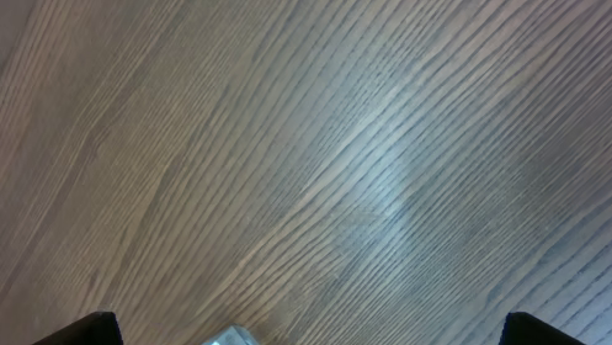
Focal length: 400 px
The distance between the lens and point column 219, row 141 is 381 millimetres.
The distance between the lens and point column 106, row 228 is 434 millimetres.
The distance between the lens and point column 354, row 255 is 343 millimetres.
The distance between the lens and point column 118, row 133 is 421 millimetres.
The distance between the lens and point column 120, row 62 is 415 millimetres.
The distance between the lens and point column 139, row 110 is 410 millimetres.
Seen from the camera, point column 579, row 298 lies at a depth of 287 millimetres.
A string stretched from point column 579, row 298 to point column 139, row 110 would measure 420 millimetres.
